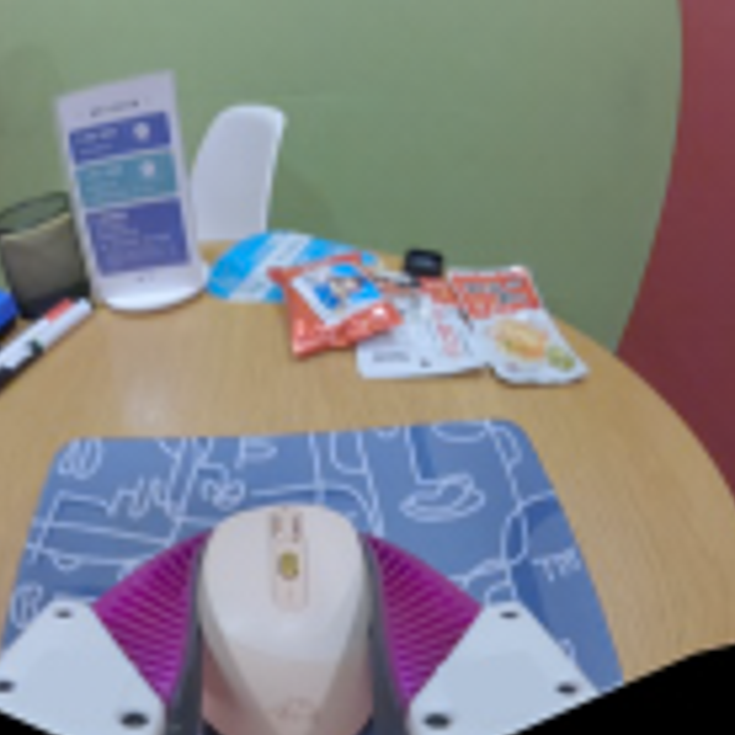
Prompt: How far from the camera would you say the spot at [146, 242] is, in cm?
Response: I'd say 34.9 cm.

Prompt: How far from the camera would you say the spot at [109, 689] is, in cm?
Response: I'd say 6.2 cm.

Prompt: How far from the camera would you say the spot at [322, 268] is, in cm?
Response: I'd say 38.3 cm.

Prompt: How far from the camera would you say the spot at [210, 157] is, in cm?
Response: I'd say 81.9 cm.

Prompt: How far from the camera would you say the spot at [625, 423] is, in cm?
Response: I'd say 31.6 cm.

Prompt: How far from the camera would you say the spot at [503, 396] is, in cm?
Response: I'd say 32.9 cm.

